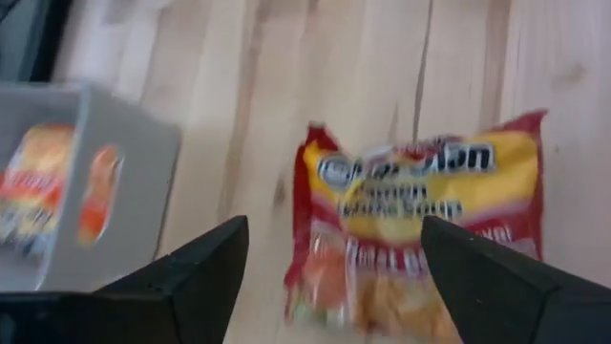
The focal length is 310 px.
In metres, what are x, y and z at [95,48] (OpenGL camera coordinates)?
(-0.205, 0.122, -0.295)

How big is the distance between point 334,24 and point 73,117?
8.72 inches

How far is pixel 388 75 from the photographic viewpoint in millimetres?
196

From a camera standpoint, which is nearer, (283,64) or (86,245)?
(86,245)

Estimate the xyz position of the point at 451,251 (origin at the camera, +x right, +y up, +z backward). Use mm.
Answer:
(41, -22, -88)

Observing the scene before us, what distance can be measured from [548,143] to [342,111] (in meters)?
0.115

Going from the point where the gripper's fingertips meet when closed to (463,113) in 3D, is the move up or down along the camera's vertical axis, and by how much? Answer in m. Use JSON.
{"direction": "up", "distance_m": 0.055}

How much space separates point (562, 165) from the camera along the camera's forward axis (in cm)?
15.7

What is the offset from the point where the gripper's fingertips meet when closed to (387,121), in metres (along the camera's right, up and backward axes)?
(0.039, 0.052, -0.081)

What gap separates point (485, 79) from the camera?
0.176 metres

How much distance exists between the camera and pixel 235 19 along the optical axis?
0.244 m

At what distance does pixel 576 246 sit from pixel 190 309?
0.586 ft

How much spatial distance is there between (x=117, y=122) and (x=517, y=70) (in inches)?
9.38

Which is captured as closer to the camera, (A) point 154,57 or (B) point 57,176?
(B) point 57,176

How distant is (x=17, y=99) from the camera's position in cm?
24.5

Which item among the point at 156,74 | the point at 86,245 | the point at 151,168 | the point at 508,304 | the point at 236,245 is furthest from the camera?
the point at 156,74

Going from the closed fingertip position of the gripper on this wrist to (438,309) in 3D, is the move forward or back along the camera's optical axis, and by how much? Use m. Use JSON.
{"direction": "forward", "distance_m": 0.043}

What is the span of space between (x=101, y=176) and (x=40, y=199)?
8.1 cm

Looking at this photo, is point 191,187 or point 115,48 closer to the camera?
point 191,187

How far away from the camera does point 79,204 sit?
0.173 m

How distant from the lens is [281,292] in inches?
7.68

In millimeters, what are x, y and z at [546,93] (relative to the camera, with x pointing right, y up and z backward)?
(129, 44, -165)

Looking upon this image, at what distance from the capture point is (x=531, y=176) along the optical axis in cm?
13.6

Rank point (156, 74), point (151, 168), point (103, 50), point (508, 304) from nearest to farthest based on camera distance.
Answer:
point (508, 304)
point (151, 168)
point (156, 74)
point (103, 50)

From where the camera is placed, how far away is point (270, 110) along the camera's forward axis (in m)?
0.219

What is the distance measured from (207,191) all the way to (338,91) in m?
0.117

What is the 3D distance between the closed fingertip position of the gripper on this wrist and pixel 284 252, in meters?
0.098
